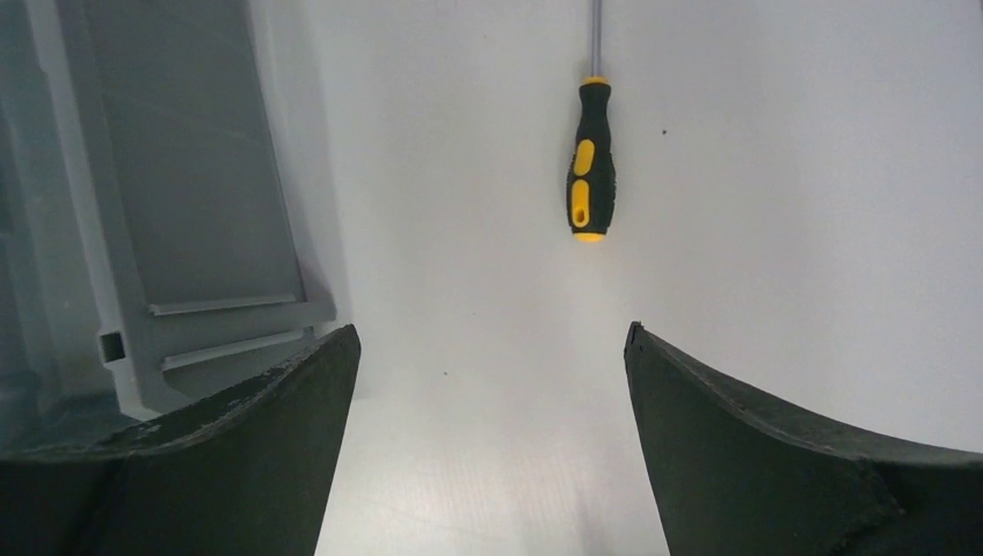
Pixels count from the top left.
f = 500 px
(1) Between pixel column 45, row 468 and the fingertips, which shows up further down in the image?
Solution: In the image, pixel column 45, row 468 appears further down.
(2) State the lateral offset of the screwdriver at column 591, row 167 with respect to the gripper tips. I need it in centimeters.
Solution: My estimate is 6.0 centimeters to the right.
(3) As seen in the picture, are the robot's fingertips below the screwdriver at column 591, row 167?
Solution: Yes.
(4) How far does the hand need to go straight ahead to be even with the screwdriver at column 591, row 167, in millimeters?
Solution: Roughly 163 millimeters ahead of the tips.
